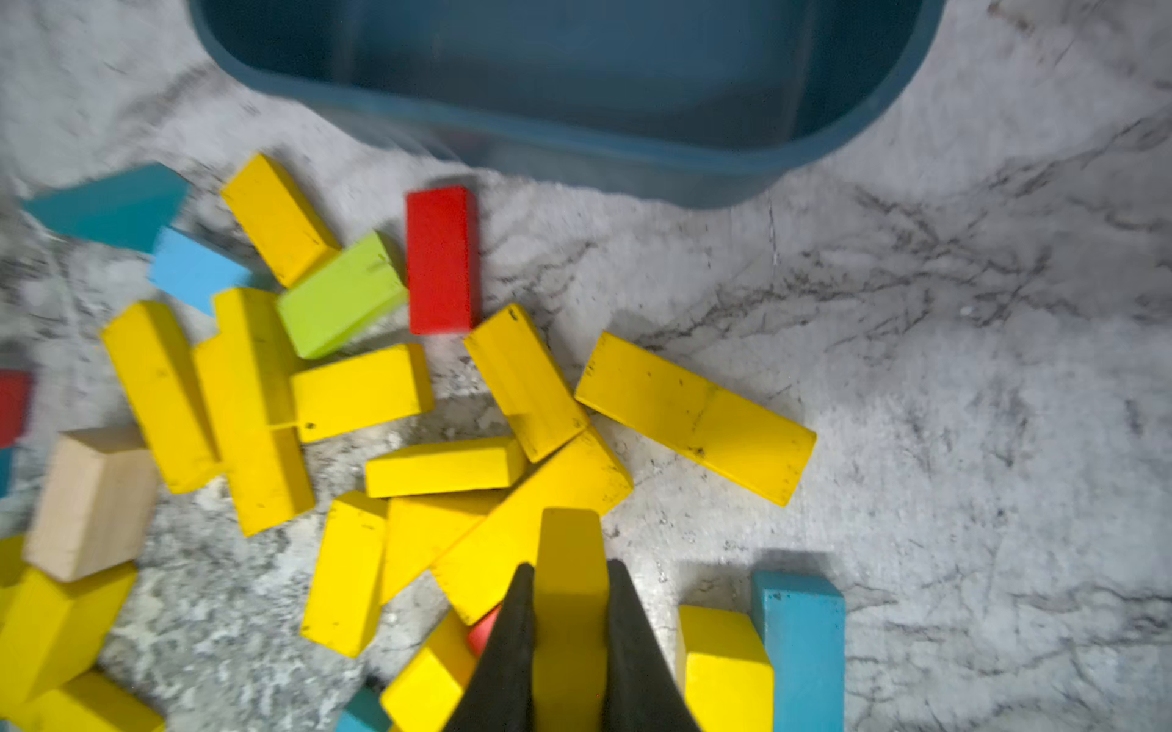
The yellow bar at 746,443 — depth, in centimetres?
16.1 centimetres
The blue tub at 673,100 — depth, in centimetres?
18.2 centimetres
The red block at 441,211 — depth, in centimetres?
18.3 centimetres
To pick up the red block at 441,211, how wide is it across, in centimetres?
3.2 centimetres
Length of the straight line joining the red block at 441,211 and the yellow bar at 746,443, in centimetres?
15.8 centimetres
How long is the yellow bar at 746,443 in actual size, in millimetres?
92 millimetres
